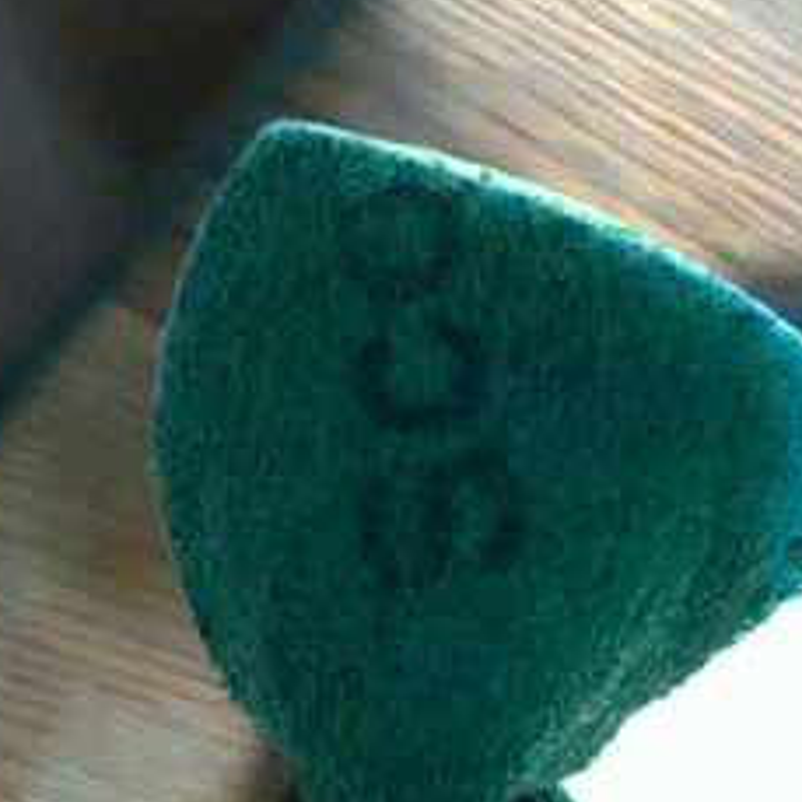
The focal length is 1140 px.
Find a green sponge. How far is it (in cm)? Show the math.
Location: (516, 457)
Edge pixels: (245, 157), (656, 694)
Apparent span = √((656 − 245)² + (694 − 157)²) = 676 px
Actual span ≈ 4.8 cm
Distance = focal length × actual span ÷ apparent span = 1140 × 4.8 ÷ 676 = 8.1 cm
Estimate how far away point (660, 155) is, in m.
0.267
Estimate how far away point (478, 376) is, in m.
0.078
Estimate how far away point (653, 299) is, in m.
0.079
